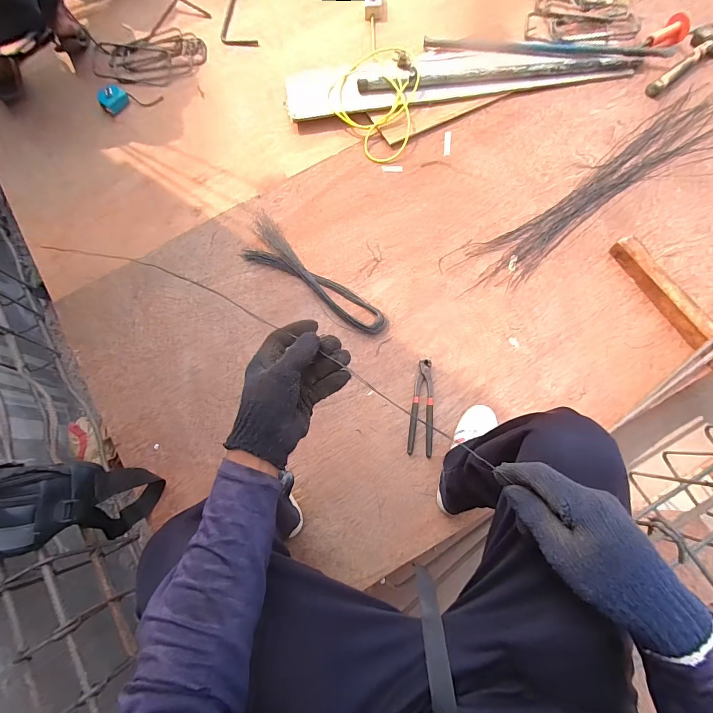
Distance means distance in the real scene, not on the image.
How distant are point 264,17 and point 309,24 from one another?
17.4cm

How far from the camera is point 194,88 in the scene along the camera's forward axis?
120.8 centimetres

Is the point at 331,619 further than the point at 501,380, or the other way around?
the point at 501,380

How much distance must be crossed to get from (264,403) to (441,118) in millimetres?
1162

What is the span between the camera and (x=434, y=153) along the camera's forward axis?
1.091 m

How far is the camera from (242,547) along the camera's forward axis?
1.027 ft

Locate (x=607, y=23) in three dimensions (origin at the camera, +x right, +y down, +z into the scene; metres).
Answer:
(0.837, -1.116, 1.246)

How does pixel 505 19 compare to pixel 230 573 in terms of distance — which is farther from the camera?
pixel 505 19

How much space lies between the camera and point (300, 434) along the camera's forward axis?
0.366 meters

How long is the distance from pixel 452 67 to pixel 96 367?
137.0 cm

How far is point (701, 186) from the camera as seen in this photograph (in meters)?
1.045

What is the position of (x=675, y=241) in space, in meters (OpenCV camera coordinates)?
(0.850, -0.306, 0.987)

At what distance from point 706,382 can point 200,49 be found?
1.919 m

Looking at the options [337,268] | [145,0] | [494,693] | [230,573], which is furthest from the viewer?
[145,0]

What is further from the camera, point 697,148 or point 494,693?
point 697,148

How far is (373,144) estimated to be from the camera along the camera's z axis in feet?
3.590

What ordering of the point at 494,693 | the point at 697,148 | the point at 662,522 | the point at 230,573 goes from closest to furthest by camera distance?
1. the point at 230,573
2. the point at 494,693
3. the point at 662,522
4. the point at 697,148

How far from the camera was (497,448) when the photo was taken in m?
0.480

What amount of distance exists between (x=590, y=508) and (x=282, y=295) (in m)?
0.810

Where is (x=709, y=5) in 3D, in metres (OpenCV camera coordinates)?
(1.207, -1.200, 1.285)

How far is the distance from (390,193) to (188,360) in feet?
2.385

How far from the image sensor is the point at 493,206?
3.379 ft

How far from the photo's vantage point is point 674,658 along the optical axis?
0.816ft
